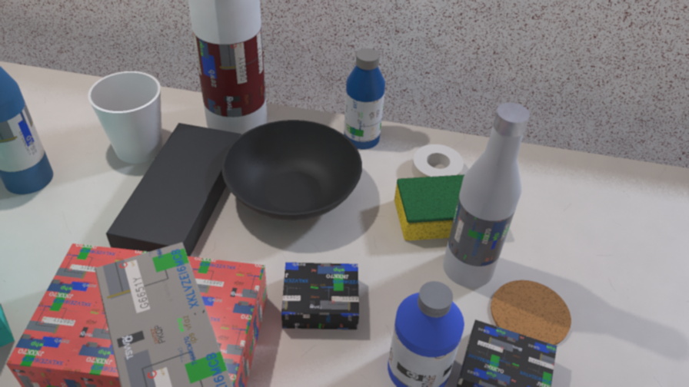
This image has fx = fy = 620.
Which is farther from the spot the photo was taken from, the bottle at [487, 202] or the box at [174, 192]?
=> box
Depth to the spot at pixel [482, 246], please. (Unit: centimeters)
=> 66.7
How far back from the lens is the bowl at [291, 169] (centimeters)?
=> 84.0
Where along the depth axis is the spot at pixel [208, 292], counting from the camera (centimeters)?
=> 62.8
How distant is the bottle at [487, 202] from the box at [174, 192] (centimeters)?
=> 37.4
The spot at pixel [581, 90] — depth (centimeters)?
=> 93.8
